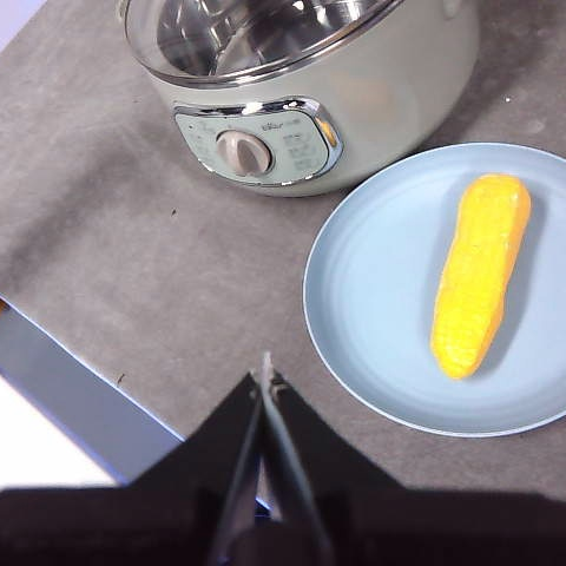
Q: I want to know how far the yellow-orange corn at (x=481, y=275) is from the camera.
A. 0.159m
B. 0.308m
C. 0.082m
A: B
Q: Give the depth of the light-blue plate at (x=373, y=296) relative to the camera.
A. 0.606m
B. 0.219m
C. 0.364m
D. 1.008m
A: C
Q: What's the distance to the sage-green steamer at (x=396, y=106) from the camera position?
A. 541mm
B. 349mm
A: B
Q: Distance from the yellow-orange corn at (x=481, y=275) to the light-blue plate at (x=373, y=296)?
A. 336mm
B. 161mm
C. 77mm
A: C
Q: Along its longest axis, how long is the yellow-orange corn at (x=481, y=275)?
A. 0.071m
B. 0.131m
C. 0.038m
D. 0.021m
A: B
